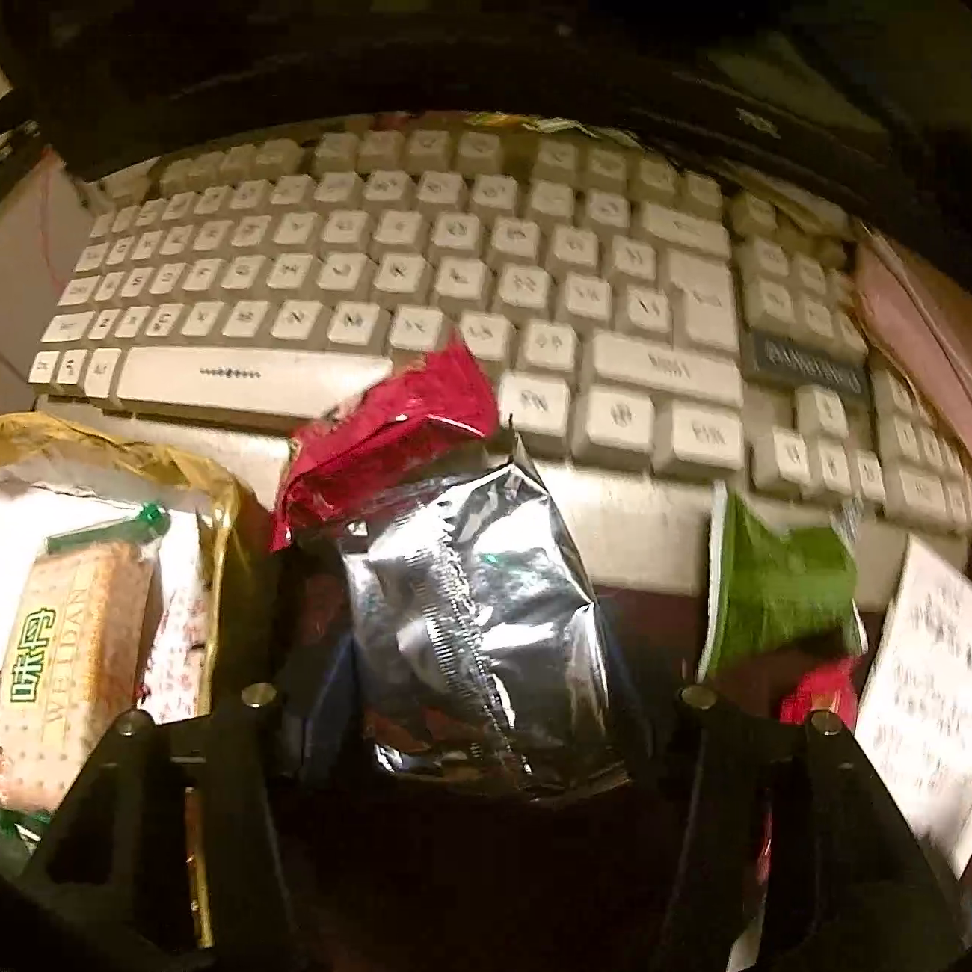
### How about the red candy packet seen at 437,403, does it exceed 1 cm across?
Yes.

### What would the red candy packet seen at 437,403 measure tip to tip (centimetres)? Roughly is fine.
5 cm.

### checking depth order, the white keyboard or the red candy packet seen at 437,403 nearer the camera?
The red candy packet.

